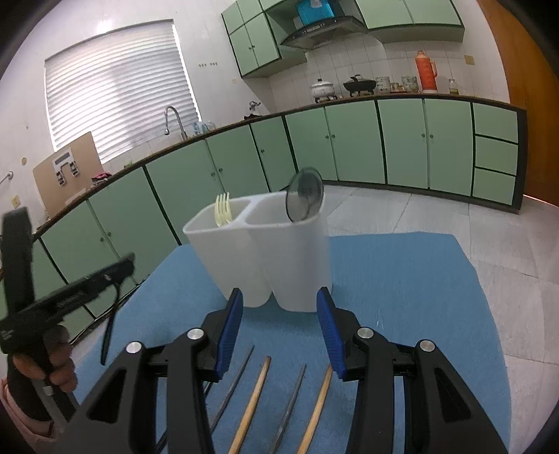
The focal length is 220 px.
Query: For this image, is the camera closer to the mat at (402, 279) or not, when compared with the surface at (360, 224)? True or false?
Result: True.
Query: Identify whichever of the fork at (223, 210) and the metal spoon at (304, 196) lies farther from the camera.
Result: The fork.
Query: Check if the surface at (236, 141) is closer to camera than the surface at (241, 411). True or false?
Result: False.
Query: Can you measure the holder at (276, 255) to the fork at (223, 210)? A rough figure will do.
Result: 4 inches.
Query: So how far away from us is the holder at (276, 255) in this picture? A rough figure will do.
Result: 7 inches.
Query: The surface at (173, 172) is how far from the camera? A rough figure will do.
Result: 49 inches.
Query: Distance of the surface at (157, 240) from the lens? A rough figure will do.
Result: 50 inches.
